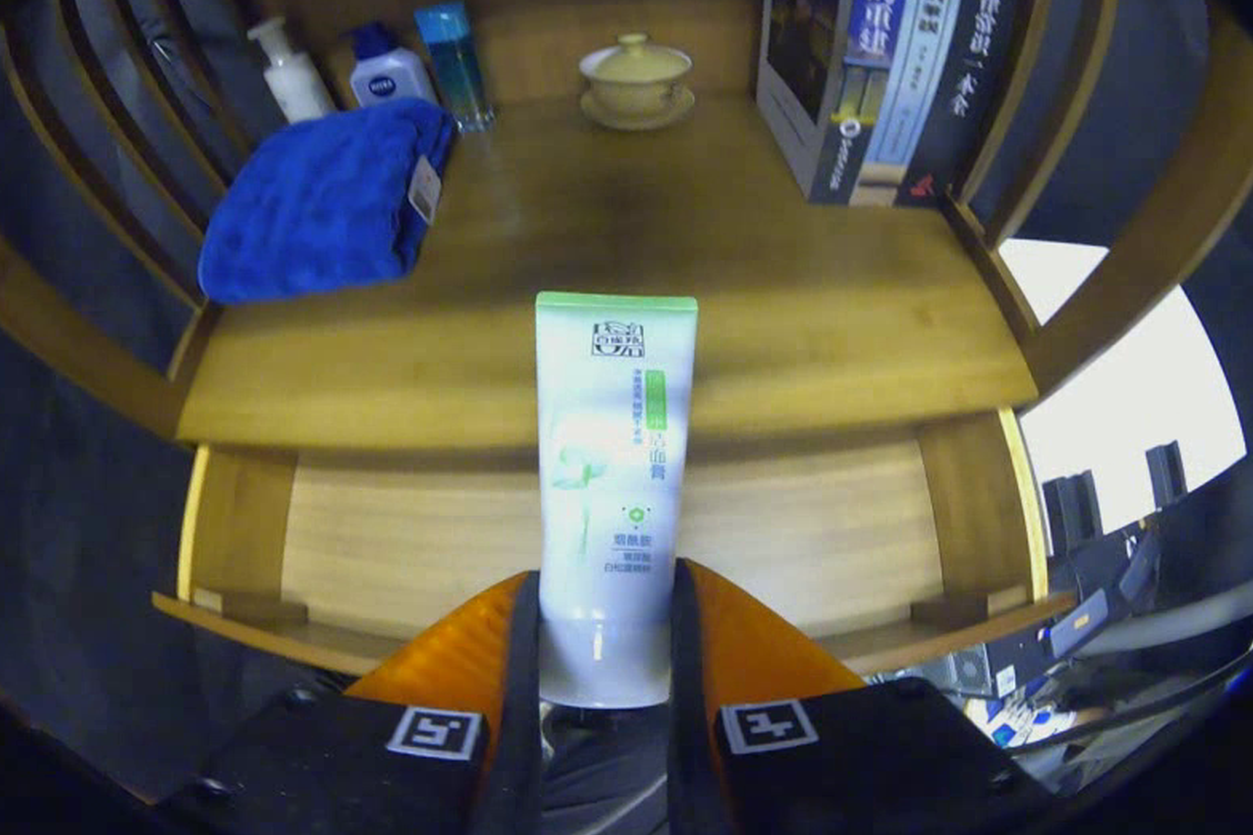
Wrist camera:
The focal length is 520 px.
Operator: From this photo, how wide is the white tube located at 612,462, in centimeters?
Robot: 3.3 centimeters
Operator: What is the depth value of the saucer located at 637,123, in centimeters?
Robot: 38.7 centimeters
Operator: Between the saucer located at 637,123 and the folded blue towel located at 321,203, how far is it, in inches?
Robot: 10.1 inches
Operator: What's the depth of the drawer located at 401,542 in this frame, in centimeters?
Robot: 36.5 centimeters
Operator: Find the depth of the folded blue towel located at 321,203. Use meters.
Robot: 0.309 meters
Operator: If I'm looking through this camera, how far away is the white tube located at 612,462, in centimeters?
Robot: 12.0 centimeters
